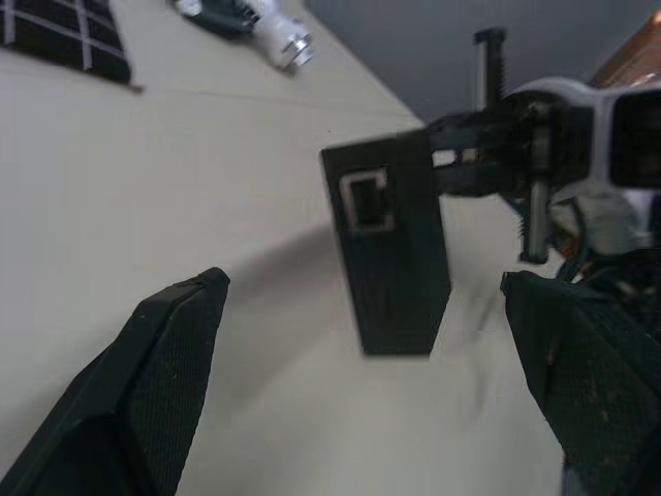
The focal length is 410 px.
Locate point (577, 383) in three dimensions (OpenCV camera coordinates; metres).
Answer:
(0.045, 0.024, 0.073)

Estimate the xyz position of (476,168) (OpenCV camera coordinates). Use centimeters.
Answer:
(6.4, -3.5, 17.8)

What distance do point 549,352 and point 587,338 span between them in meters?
0.01

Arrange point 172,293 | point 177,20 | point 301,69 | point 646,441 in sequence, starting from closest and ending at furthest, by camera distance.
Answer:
point 646,441 < point 172,293 < point 177,20 < point 301,69

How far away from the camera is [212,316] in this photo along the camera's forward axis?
0.301 ft

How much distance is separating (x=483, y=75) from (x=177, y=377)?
18.6 centimetres

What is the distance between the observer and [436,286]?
134 mm

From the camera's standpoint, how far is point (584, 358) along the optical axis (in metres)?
0.07

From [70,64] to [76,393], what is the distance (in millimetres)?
272

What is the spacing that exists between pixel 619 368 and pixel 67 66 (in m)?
0.31

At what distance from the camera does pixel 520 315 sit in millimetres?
93

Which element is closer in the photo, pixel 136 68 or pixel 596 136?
pixel 596 136

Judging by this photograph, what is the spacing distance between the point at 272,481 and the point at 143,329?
0.11 metres

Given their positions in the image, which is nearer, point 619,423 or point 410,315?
point 619,423

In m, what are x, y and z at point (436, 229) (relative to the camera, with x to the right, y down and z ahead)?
(0.035, -0.007, 0.137)

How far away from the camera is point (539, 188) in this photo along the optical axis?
18.7 centimetres

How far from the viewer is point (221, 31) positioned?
416 millimetres

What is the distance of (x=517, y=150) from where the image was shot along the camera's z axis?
7.23 inches

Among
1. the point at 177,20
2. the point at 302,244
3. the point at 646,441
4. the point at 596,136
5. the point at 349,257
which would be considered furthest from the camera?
the point at 177,20

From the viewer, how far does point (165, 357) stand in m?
0.07

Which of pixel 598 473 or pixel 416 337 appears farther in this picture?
pixel 416 337

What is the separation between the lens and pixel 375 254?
0.12m

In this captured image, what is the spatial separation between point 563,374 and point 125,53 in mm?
326
